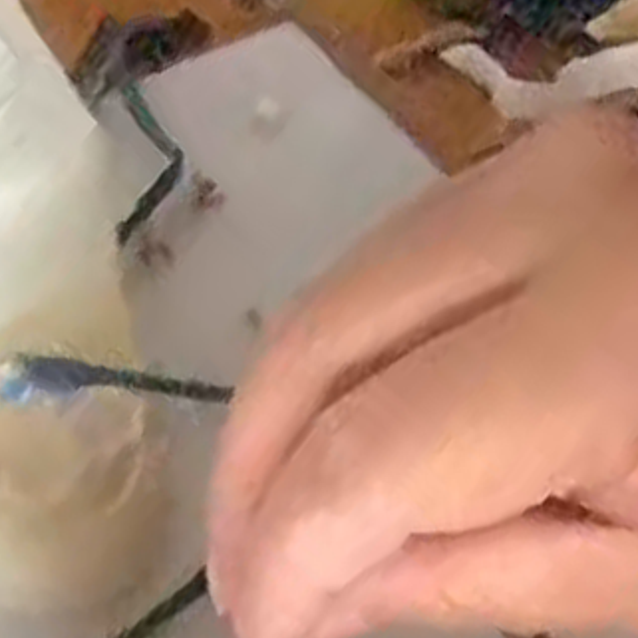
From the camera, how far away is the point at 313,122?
0.632 metres

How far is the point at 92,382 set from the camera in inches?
18.99

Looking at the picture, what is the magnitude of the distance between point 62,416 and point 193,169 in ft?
0.560

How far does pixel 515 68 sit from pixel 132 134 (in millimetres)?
174

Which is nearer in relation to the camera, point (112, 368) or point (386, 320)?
point (386, 320)

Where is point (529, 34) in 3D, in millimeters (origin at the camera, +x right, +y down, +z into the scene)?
(94, -127, 672)

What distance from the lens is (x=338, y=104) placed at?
2.094 ft

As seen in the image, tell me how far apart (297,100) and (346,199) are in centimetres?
5.5

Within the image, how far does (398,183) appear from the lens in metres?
0.613

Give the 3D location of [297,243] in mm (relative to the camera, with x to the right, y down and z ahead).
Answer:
(-9, -30, 602)

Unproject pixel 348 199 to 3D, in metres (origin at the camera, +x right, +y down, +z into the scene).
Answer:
(0.012, -0.049, 0.610)

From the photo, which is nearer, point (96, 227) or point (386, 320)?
point (386, 320)

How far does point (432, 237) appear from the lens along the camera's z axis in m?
0.222

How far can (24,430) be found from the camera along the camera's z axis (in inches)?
18.78

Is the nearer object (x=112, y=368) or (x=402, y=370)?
(x=402, y=370)

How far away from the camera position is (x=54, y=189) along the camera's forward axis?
0.478 metres

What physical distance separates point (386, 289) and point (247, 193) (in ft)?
1.320

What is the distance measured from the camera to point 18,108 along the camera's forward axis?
475 millimetres

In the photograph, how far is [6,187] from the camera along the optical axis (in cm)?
47.0

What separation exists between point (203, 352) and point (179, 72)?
136 millimetres

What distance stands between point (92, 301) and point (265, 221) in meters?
0.142
